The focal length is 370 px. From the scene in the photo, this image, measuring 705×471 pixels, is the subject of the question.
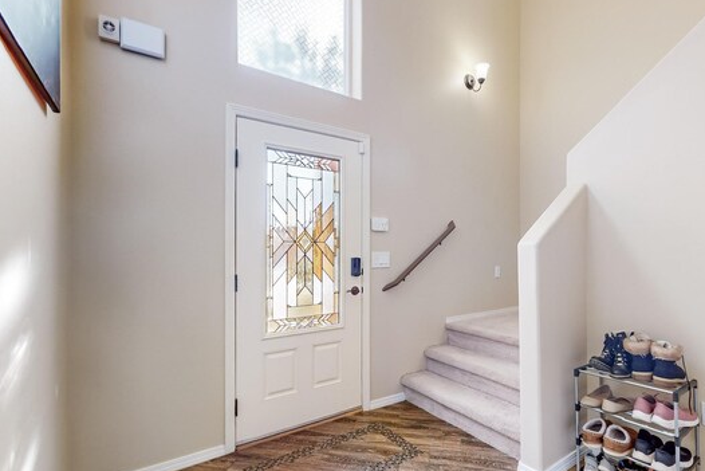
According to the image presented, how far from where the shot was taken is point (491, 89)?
3.68 meters

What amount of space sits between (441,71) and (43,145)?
9.63 ft

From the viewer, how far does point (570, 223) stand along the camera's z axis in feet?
6.79

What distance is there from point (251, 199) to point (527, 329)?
180 cm

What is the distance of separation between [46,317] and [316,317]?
1516mm

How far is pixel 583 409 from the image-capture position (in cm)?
212

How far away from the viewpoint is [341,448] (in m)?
2.28

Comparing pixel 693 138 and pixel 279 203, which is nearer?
pixel 693 138

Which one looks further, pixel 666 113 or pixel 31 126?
pixel 666 113

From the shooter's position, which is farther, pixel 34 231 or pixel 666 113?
pixel 666 113

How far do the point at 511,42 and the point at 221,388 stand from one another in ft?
13.7

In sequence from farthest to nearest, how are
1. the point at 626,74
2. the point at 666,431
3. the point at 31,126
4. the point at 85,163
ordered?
1. the point at 626,74
2. the point at 85,163
3. the point at 666,431
4. the point at 31,126

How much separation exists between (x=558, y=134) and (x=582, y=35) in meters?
0.92

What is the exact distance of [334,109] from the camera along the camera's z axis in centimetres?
274

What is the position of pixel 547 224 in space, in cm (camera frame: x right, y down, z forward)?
(107, -6, 196)

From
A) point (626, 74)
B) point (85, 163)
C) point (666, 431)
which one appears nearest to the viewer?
point (666, 431)

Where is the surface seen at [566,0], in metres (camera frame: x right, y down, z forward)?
(2.10, -2.29, 3.56)

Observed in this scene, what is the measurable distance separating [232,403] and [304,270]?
3.08 ft

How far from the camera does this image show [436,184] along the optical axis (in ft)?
10.7

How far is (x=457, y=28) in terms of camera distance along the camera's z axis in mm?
3441

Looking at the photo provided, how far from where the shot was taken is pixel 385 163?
298 centimetres

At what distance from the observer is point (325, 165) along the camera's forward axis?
8.86 ft

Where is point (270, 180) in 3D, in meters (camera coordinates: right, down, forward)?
(-0.53, -0.36, 2.48)
